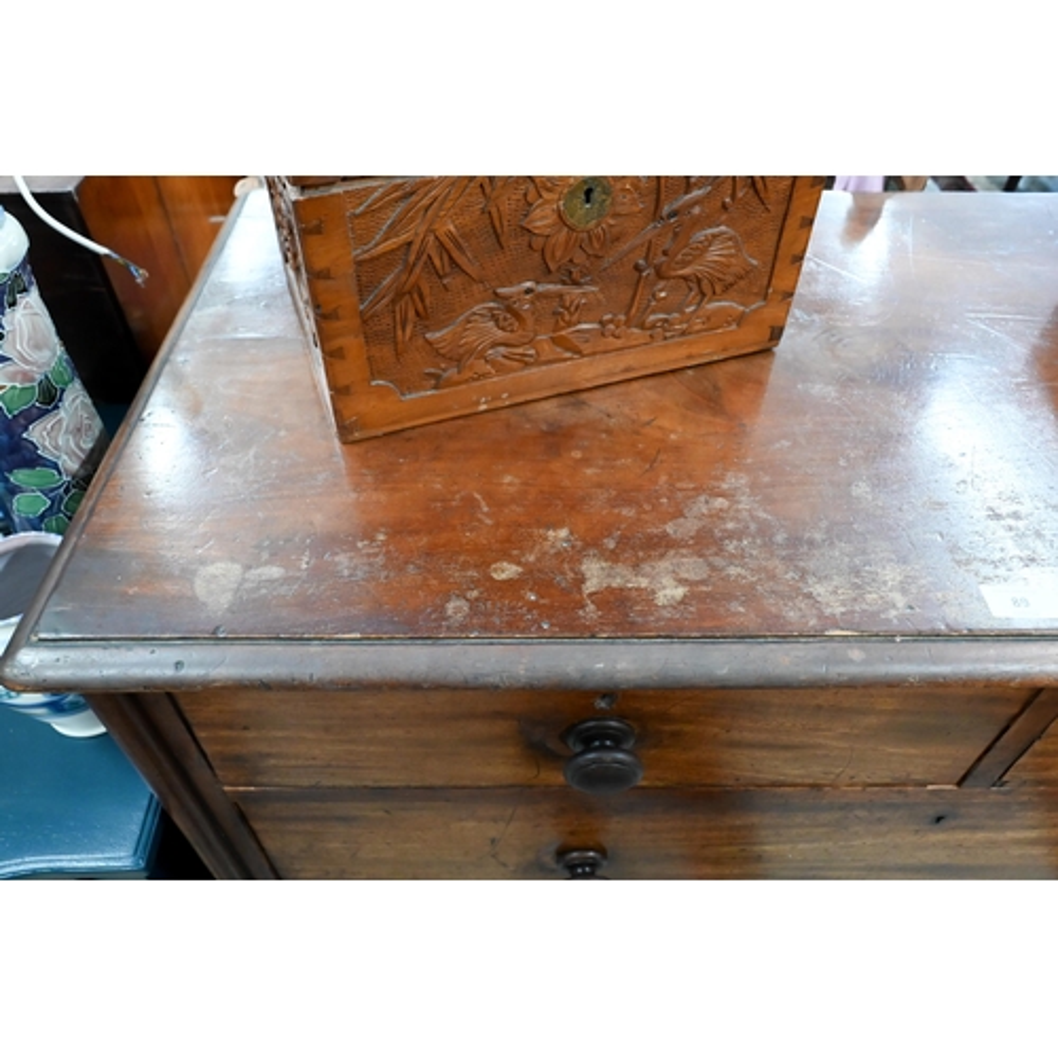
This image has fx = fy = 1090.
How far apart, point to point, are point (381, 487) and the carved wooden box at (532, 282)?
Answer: About 15.6 centimeters.
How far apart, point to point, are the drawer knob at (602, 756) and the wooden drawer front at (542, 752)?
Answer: About 4.5 centimeters.
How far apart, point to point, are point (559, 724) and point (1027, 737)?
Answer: About 28.1 centimeters.
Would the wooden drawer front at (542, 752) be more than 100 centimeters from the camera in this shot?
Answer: No.
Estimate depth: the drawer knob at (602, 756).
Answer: About 63.8 centimeters.
